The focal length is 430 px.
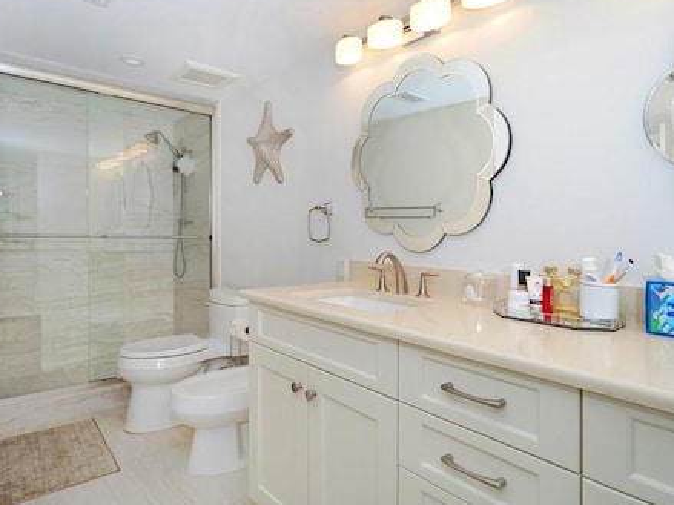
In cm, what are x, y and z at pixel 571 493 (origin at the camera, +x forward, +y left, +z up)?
(80, -44, -45)

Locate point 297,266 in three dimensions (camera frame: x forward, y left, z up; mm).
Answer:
(2585, 227, -76)

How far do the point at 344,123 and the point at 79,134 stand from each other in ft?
6.40

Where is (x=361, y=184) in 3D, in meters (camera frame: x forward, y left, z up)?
(2.11, -0.13, 0.34)

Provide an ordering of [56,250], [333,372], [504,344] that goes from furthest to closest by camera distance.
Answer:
[56,250] → [333,372] → [504,344]

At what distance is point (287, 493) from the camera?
5.08 feet

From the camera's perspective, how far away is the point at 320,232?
2403 mm

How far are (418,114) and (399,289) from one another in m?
0.77

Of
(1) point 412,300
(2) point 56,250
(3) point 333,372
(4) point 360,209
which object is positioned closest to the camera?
(3) point 333,372

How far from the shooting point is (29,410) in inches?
108

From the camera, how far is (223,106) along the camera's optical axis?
10.4ft

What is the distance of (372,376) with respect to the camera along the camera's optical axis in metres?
1.21

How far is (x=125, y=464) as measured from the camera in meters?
2.22

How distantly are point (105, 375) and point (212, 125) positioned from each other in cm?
189

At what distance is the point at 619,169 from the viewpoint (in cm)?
122

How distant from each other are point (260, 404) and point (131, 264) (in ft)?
6.69

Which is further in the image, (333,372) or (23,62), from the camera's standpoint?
(23,62)

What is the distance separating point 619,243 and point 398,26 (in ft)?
4.02

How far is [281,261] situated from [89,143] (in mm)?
1611

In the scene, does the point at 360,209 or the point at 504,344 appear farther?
the point at 360,209

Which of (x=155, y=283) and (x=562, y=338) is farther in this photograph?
(x=155, y=283)

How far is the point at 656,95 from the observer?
112cm

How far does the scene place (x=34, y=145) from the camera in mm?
2887
